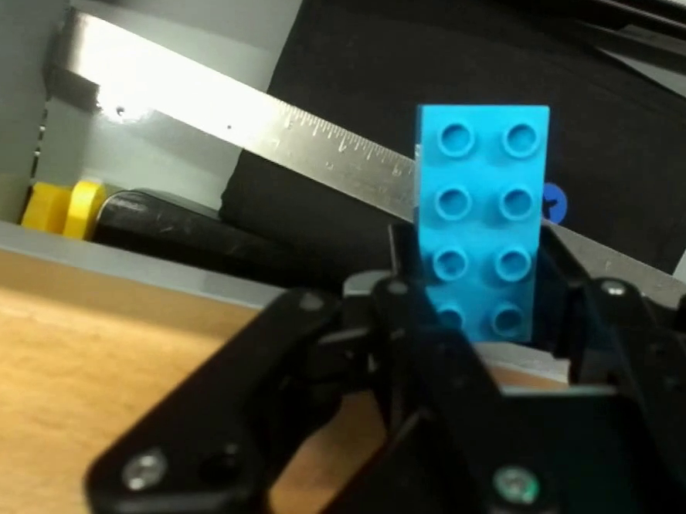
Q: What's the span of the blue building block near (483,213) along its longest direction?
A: Approx. 6.4 centimeters
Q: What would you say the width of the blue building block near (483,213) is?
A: Approx. 3.4 centimeters
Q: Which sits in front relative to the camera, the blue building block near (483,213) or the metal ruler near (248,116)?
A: The blue building block
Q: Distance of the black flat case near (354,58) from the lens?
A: Approx. 26.3 centimeters
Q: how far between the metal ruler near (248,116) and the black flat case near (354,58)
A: Approx. 5.8 centimeters
